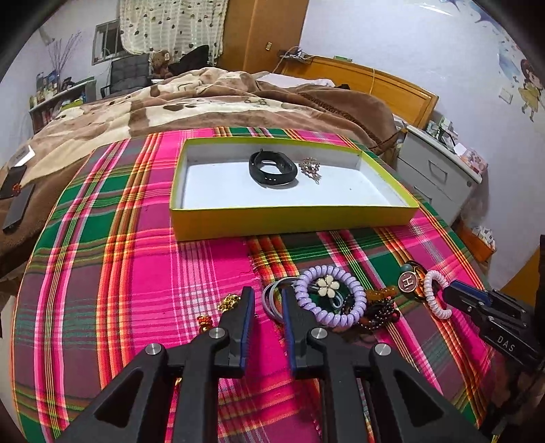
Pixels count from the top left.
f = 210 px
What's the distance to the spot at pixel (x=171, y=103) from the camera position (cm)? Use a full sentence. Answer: Looking through the camera, the spot at pixel (x=171, y=103) is about 65.5 centimeters away.
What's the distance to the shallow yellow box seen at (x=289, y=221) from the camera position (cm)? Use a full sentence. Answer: Looking through the camera, the shallow yellow box seen at (x=289, y=221) is about 17.9 centimeters away.
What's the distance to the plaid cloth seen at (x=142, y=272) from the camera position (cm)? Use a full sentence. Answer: Looking through the camera, the plaid cloth seen at (x=142, y=272) is about 13.8 centimeters away.
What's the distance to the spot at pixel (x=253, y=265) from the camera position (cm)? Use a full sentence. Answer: Looking through the camera, the spot at pixel (x=253, y=265) is about 16.2 centimeters away.
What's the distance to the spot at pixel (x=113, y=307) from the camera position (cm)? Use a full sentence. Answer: Looking through the camera, the spot at pixel (x=113, y=307) is about 11.2 centimeters away.
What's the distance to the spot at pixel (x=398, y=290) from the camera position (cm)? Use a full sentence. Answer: Looking through the camera, the spot at pixel (x=398, y=290) is about 16.7 centimeters away.
